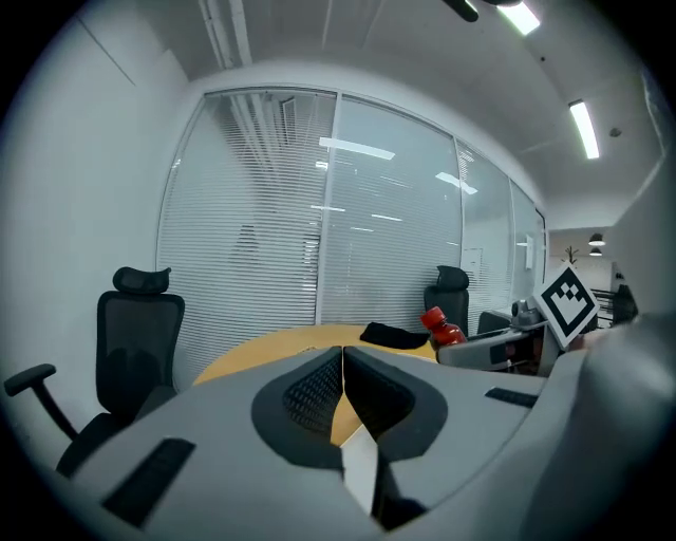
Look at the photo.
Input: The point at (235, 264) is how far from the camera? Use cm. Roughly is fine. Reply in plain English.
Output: Relative to the camera, the point at (235, 264) sits at a depth of 77cm.
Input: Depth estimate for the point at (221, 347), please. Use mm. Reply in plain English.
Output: The depth of the point at (221, 347) is 762mm.
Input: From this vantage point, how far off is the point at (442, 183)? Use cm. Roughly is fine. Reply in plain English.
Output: The point at (442, 183) appears at a camera distance of 100cm.
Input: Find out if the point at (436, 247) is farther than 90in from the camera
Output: Nope
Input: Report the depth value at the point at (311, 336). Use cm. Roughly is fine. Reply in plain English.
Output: Measured from the camera, the point at (311, 336) is 71cm away.
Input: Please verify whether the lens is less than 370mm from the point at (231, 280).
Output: Nope
